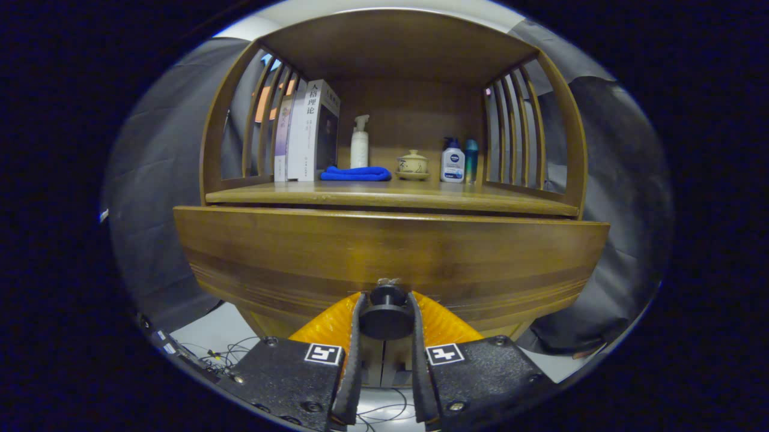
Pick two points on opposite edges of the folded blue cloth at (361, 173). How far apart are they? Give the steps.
Real size ≈ 13.8 cm
Opposite edges: (321, 173), (390, 174)
Size in the image = √((390 - 321)² + (174 - 173)²) = 69 px
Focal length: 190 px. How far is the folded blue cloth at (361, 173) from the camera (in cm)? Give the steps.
Depth = focal length × real size / size in the image = 190 × 13.8 / 69 = 38.0 cm
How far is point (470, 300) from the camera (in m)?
0.148
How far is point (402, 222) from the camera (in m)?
0.130
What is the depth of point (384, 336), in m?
0.097
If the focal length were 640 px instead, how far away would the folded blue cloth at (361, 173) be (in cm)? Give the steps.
Depth = focal length × real size / size in the image = 640 × 13.8 / 69 = 128.0 cm
